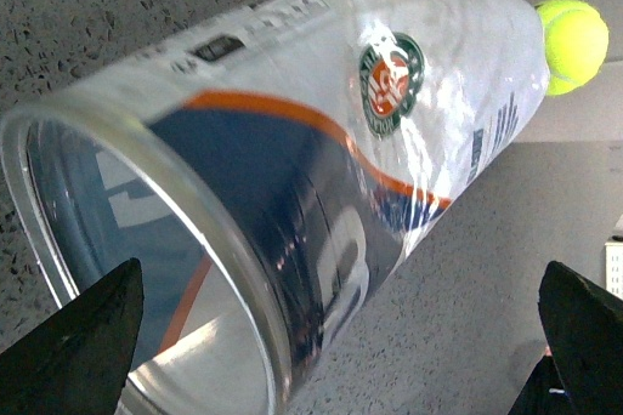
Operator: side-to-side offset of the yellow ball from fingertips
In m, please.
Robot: right by 0.18
